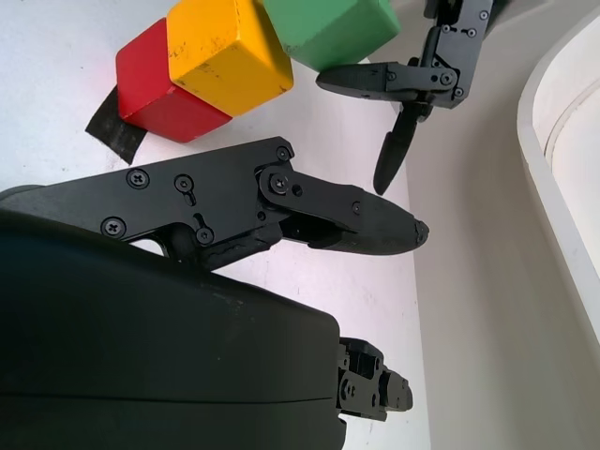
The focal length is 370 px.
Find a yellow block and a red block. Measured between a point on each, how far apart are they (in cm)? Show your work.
Yellow block: pixel (228, 58), depth ≈ 18.2 cm
Red block: pixel (153, 103), depth ≈ 20.5 cm
Gap across the image ≈ 4.9 cm
Depth gap = 20.5 − 18.2 = 2.3 cm
Total distance = √(gap across the image² + depth gap²) = √(4.9² + 2.3²) = 5.4 cm
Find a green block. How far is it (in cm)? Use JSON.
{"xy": [323, 33], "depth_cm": 18.9}
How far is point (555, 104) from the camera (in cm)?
91.3
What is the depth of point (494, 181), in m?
0.943
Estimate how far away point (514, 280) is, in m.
0.775
